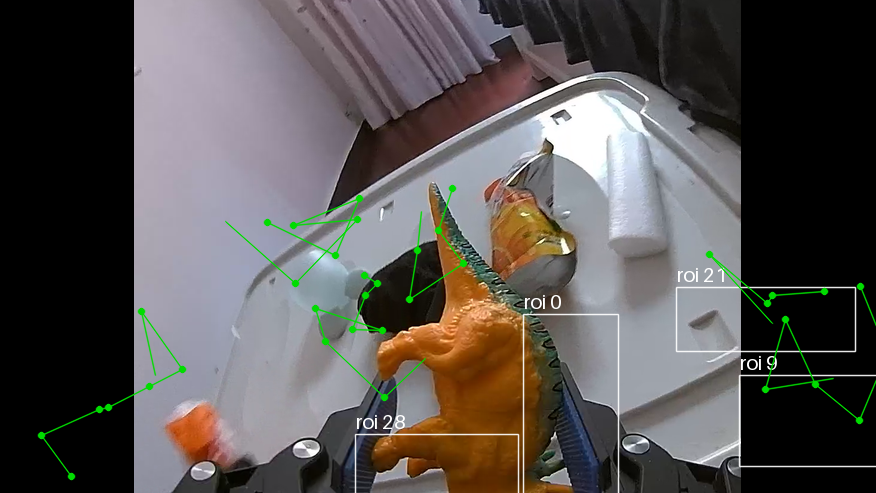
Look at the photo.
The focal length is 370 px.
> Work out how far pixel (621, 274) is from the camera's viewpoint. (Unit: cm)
20.5 centimetres
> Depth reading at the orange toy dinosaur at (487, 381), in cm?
9.1 centimetres
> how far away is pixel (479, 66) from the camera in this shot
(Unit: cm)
193.7 centimetres
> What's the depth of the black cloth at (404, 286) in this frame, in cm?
26.0 centimetres
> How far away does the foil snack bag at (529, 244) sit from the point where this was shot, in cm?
20.8 centimetres
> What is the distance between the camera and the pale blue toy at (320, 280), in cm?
34.3 centimetres
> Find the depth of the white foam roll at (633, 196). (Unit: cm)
21.1 centimetres
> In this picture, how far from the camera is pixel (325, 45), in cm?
178.3 centimetres
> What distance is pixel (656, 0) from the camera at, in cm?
23.4 centimetres
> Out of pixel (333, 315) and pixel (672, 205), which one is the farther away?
pixel (333, 315)
